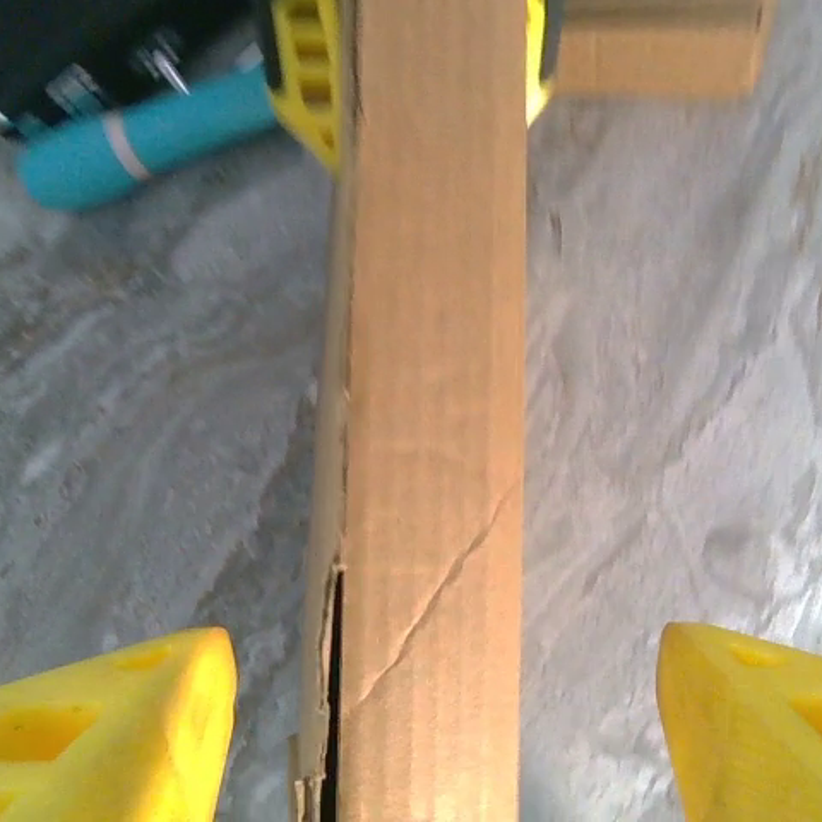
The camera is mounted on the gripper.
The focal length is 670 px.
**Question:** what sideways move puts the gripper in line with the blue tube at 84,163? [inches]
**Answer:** Left: 8.0 in.

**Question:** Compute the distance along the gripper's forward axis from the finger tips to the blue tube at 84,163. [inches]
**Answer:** Roughly 13.1 in.

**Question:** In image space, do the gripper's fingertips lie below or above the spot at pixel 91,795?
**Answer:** Above.

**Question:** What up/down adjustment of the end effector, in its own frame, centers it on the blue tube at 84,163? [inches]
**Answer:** Up: 1.4 in.

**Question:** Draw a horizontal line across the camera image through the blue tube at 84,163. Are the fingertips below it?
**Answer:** Yes.

